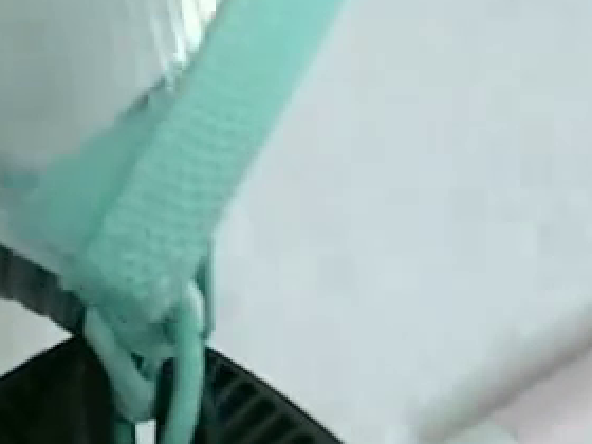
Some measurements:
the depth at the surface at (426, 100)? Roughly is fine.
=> Roughly 6 inches
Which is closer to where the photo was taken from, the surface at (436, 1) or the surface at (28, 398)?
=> The surface at (28, 398)
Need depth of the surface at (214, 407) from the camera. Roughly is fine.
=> Roughly 5 inches
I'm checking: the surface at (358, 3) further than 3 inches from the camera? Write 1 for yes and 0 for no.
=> 1
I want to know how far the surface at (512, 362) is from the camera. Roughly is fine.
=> Roughly 7 inches
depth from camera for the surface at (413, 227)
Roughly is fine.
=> Roughly 6 inches
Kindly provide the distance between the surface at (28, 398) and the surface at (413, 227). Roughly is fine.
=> Roughly 3 inches
